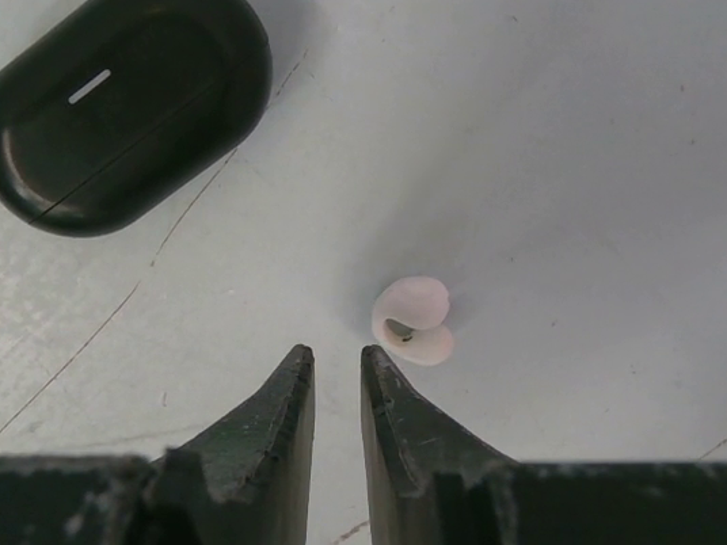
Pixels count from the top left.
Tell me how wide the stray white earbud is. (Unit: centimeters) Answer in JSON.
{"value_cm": 2.1}
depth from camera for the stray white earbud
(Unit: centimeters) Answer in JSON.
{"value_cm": 16.7}
